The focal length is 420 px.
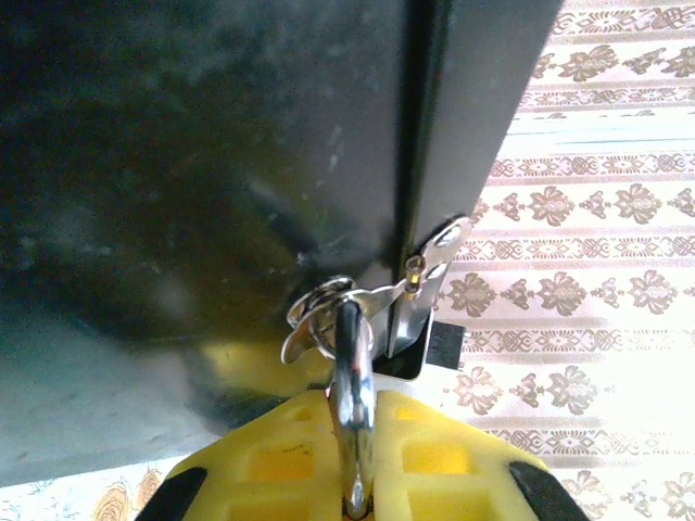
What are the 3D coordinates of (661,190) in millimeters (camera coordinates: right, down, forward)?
(495, -113, 667)

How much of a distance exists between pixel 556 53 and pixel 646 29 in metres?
0.097

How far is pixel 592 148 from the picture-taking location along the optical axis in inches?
27.25

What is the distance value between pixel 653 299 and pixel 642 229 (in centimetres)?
11.0

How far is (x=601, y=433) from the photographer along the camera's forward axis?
591 millimetres

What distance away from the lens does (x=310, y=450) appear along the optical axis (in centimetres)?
7.0

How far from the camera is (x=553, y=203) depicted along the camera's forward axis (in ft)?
2.217

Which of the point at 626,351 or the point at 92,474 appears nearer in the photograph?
the point at 92,474

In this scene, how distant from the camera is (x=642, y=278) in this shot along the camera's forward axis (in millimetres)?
639

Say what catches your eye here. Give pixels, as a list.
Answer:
- padlock (349, 369)

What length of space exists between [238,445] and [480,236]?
2.116 ft

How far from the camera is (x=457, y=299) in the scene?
0.650 meters

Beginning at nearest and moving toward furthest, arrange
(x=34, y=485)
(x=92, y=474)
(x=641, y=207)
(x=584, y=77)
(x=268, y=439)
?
(x=268, y=439), (x=34, y=485), (x=92, y=474), (x=584, y=77), (x=641, y=207)

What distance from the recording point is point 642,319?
0.625 metres

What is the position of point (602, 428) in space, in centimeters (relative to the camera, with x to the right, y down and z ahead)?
(35.5, 23.7, 59.3)

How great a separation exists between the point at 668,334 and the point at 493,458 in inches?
28.14

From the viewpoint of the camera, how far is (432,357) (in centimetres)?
21.0

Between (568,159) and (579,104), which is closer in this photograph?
(579,104)
